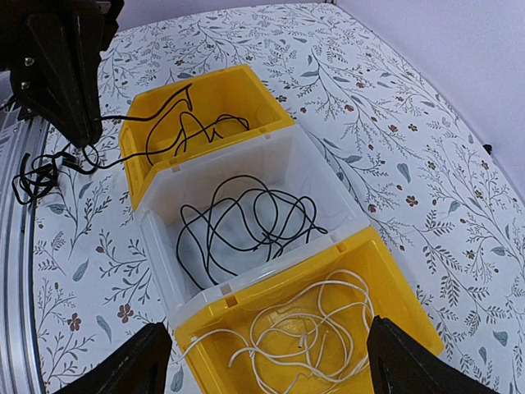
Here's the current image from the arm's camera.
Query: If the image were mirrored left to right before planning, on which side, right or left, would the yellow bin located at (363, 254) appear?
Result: left
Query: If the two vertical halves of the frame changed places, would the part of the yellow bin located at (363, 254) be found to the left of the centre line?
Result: yes
